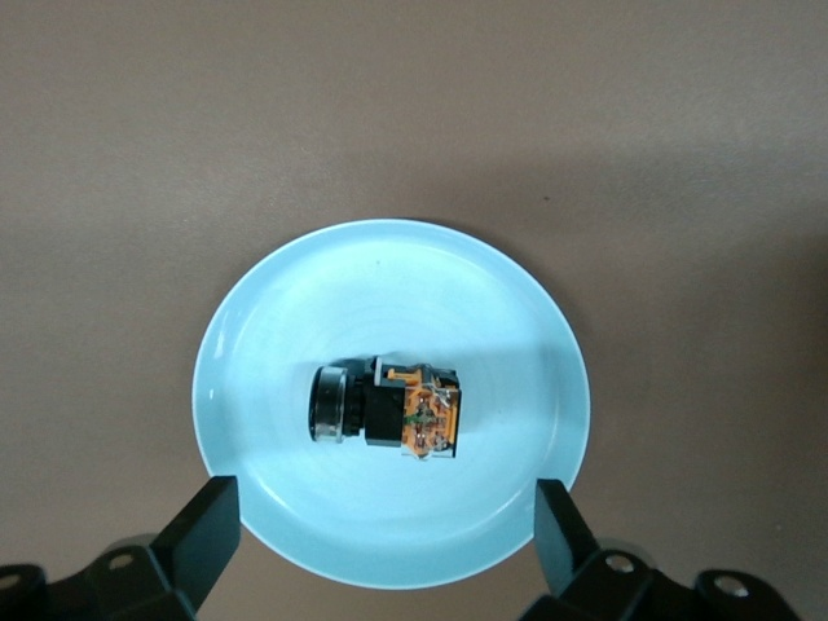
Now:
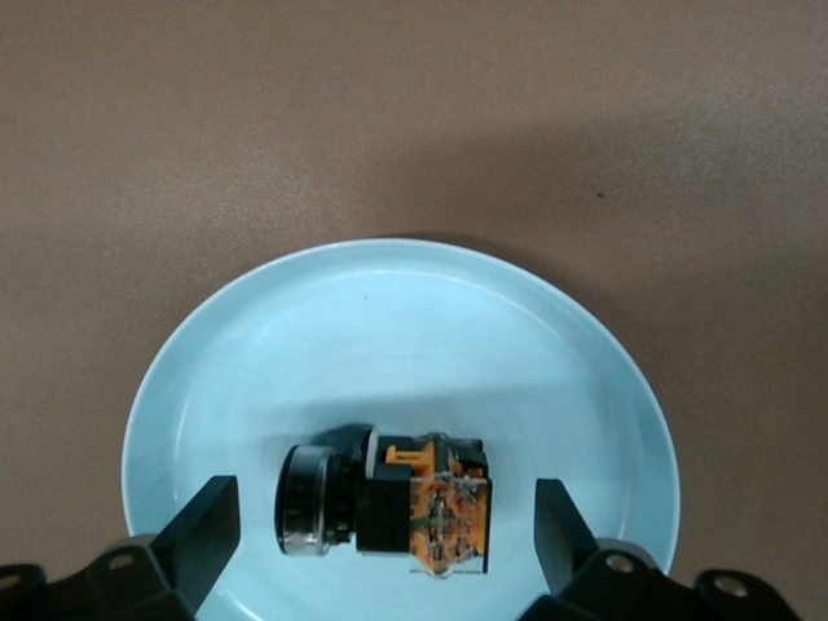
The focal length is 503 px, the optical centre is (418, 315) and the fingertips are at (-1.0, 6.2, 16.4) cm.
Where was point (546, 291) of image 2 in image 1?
[507, 264]
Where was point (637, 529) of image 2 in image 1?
[560, 440]
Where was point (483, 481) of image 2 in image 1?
[455, 391]
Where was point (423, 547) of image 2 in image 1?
[412, 437]
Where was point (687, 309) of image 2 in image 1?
[605, 283]
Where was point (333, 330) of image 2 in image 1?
[352, 284]
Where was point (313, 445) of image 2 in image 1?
[335, 366]
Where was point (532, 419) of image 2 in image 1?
[493, 357]
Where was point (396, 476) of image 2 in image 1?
[395, 385]
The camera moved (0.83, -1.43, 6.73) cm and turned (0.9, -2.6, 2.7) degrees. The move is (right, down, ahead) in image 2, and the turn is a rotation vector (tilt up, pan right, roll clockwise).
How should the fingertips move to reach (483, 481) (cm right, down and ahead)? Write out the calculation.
Match in image 1: (455, 391)
Lens distortion: small
Corrected for the turn = (455, 391) rotated by (-0.9, 2.6, -2.7) degrees = (482, 397)
Parallax in y = 397 - 481 = -84 px
Pixels from centre = 397 - 315 = 82 px
Depth = (focal length * move down - pixels from centre * move ahead) / parallax = (503 * (-1.43) - 82 * 6.73) / (-84) = (-719.29 - 551.86) / (-84) = -1271.15 / (-84) = 15.1 cm
Right of the camera = (x - centre x) * depth / focal length = (483 - 418) * 15.1 / 503 = 2.0 cm
Down from the camera = (y - centre y) * depth / focal length = (481 - 315) * 15.1 / 503 = 5.0 cm
Offset = (right, down, depth) - fingertips = (2.0, 5.0, 15.1) - (-1.0, 6.2, 16.4) = (3.0, -1.2, -1.3) cm
Would closing now pinch that exact spot? maybe
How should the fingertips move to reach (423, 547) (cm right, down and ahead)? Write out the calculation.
Match in image 1: (412, 437)
Lens distortion: small
Corrected for the turn = (412, 437) rotated by (-0.9, 2.6, -2.7) degrees = (441, 445)
Parallax in y = 445 - 547 = -102 px
Pixels from centre = 445 - 315 = 130 px
Depth = (focal length * move down - pixels from centre * move ahead) / parallax = (503 * (-1.43) - 130 * 6.73) / (-102) = (-719.29 - 874.9) / (-102) = -1594.19 / (-102) = 15.6 cm
Right of the camera = (x - centre x) * depth / focal length = (423 - 418) * 15.6 / 503 = 0.2 cm
Down from the camera = (y - centre y) * depth / focal length = (547 - 315) * 15.6 / 503 = 7.2 cm
Offset = (right, down, depth) - fingertips = (0.2, 7.2, 15.6) - (-1.0, 6.2, 16.4) = (1.2, 1.0, -0.8) cm
Would closing now pinch that exact spot? yes
